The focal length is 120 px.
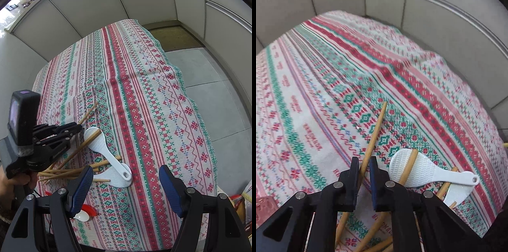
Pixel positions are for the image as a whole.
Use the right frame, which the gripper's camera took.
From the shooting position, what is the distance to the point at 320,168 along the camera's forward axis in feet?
0.42

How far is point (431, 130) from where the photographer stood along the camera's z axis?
158 mm

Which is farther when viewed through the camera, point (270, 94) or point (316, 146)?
point (270, 94)

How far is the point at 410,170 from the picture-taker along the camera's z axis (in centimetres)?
13.2

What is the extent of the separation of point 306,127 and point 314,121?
14 millimetres

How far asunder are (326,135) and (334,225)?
11.4cm

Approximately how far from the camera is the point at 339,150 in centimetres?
13.9

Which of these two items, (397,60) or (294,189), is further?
(397,60)

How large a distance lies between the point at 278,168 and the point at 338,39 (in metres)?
0.28

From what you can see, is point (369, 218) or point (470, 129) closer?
point (369, 218)

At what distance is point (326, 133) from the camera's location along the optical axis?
0.14m

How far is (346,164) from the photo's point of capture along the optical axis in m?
0.14

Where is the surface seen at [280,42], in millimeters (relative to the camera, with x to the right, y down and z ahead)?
(-308, -278, 224)

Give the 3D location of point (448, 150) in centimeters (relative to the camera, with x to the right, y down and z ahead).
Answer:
(9.4, 3.3, 15.2)

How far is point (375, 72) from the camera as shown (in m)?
0.18

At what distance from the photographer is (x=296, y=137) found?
13.7 centimetres

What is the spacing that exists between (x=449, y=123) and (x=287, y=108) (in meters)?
0.25
